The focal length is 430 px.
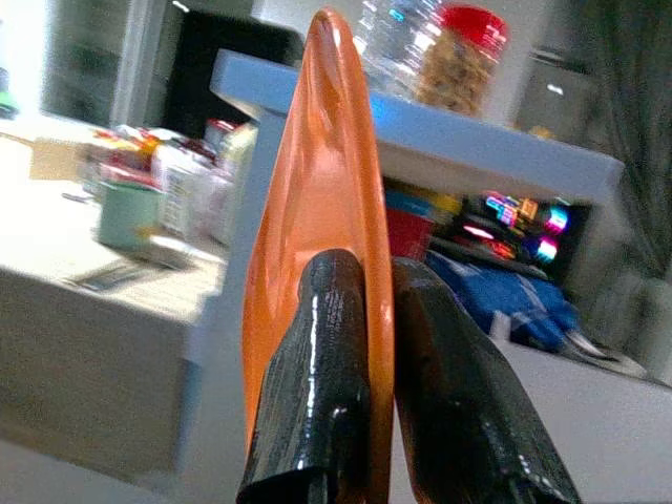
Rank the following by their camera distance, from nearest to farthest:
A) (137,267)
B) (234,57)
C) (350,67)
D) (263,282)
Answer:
(350,67) → (263,282) → (234,57) → (137,267)

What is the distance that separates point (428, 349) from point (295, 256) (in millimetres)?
99

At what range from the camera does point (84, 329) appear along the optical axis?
0.410m

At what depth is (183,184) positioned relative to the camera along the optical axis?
0.714 meters

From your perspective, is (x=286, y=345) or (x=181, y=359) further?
(x=181, y=359)

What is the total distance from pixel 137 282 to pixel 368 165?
0.405 m

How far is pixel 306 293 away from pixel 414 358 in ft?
0.071

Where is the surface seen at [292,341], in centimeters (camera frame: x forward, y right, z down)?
(6.6, -0.7, 1.5)

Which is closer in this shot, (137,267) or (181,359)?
(181,359)

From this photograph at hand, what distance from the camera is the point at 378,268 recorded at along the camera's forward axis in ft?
0.241

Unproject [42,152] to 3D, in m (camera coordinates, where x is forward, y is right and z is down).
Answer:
(0.845, -0.588, -0.190)

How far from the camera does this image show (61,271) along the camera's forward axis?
41.2 centimetres

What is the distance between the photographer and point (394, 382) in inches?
2.72

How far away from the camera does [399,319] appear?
72 millimetres

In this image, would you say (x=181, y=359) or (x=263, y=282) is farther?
(x=181, y=359)

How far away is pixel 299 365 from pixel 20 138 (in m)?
1.036

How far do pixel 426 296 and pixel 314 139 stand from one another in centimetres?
9.3

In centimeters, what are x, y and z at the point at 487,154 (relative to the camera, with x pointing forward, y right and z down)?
(35.4, 12.8, -7.7)

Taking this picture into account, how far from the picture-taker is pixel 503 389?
61 mm

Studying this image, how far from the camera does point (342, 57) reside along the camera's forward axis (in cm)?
9.6

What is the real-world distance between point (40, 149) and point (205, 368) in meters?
0.719

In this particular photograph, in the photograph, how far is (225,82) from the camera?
1.187 feet

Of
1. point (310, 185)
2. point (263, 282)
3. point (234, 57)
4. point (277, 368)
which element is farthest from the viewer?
point (234, 57)
